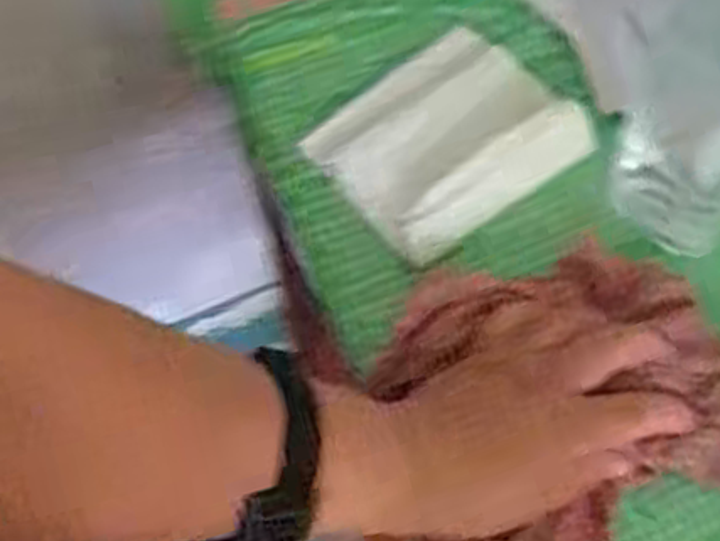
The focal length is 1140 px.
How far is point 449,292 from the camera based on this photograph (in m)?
0.590

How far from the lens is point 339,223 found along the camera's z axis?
636mm

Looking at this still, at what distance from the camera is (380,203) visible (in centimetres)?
63.5

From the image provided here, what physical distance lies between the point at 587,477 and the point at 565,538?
31mm

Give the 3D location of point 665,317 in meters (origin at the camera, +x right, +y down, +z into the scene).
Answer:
(0.158, 0.024, 0.582)

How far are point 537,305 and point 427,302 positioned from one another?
58mm

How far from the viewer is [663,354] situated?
0.561m

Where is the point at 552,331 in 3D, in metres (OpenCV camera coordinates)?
(0.095, 0.030, 0.557)

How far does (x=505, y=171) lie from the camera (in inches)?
24.62

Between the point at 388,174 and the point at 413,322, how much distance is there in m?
0.100

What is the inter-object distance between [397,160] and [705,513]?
0.251 meters

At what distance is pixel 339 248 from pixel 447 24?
0.557ft

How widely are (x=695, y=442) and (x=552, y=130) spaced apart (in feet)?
0.625

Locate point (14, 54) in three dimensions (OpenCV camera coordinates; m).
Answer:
(-0.230, -0.144, 0.775)

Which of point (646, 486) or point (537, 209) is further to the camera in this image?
point (537, 209)

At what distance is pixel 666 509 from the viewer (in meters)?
0.552

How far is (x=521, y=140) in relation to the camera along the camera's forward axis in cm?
62.9

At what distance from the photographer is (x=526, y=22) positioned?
2.278ft

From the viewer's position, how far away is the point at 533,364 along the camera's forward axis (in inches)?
21.38
